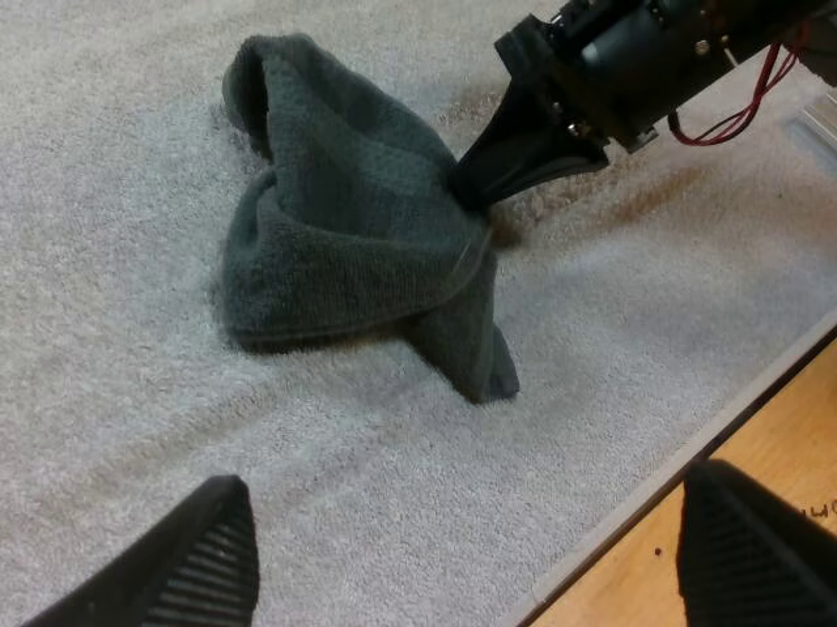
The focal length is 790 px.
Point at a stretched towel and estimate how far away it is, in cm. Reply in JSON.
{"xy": [353, 241], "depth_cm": 34.5}
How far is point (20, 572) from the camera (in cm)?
29.4
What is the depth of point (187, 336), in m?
0.365
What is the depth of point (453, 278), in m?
0.373
